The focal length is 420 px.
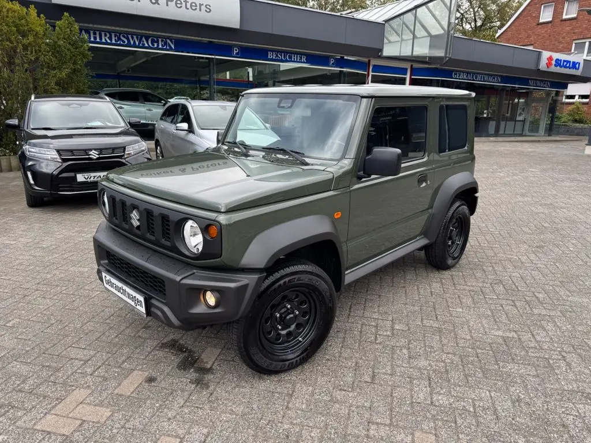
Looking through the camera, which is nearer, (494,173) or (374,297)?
(374,297)

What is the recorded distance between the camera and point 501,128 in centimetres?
2519

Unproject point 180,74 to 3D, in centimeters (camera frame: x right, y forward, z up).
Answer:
(-421, 1551, 541)

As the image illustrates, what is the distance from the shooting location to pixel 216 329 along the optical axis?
11.3ft

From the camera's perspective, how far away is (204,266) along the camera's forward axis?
2.48 metres

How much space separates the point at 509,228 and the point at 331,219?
184 inches

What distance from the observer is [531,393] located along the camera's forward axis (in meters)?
2.75

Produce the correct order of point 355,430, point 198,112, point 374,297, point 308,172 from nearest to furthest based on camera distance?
point 355,430
point 308,172
point 374,297
point 198,112

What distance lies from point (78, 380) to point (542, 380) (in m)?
3.11

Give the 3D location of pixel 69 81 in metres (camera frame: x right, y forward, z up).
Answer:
(-5.36, 10.02, 3.32)

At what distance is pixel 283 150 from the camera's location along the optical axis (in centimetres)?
331

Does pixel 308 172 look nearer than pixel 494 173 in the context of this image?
Yes

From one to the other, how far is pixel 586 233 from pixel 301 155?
5394mm

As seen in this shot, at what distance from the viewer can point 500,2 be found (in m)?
35.6

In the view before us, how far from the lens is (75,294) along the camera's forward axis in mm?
3930

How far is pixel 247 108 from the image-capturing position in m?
3.89

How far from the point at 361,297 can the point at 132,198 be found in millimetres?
2279

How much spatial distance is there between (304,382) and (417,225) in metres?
1.93

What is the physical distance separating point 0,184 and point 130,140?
3665 mm

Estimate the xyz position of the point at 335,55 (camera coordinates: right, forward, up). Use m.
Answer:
(1.44, 15.20, 5.99)

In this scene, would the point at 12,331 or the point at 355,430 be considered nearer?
the point at 355,430

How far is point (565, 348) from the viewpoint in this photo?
329 cm

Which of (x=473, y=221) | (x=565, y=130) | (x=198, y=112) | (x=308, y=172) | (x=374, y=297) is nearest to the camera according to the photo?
(x=308, y=172)
